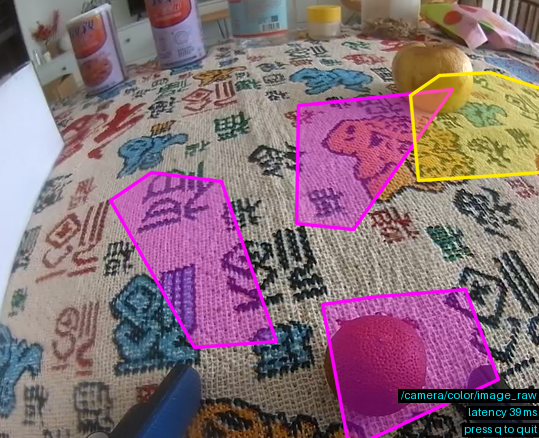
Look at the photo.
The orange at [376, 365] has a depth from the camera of 8.2 centimetres.
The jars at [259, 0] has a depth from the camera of 37.0 centimetres.
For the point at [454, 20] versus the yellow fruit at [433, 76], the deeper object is the point at [454, 20].
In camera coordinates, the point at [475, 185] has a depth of 16.8 centimetres.
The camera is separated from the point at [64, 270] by 17.0 centimetres.
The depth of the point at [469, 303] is 11.7 centimetres.
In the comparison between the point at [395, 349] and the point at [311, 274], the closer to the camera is the point at [395, 349].
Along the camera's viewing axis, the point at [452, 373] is 9.7 centimetres out.
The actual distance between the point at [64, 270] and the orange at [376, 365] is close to 17.4 centimetres.
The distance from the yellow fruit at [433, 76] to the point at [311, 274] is 17.4 centimetres.
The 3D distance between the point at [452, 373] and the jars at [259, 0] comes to 44.2 centimetres.
